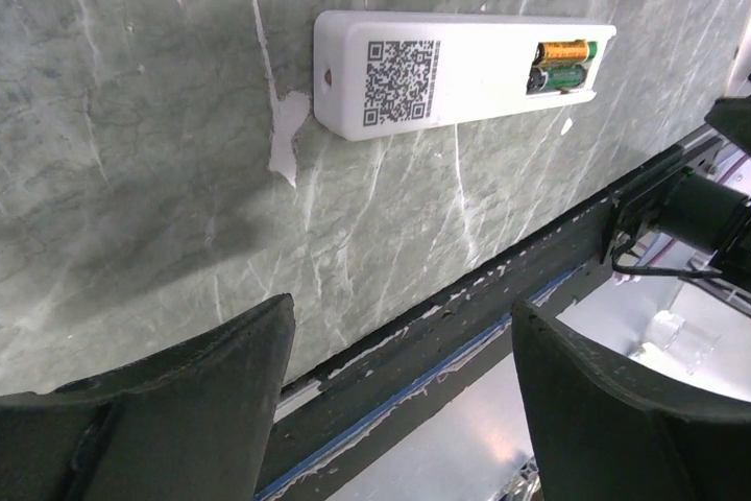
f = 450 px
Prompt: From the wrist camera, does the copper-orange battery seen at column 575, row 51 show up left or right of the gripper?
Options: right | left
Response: right

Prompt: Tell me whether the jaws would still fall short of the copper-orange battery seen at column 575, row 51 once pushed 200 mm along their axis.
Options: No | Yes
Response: No

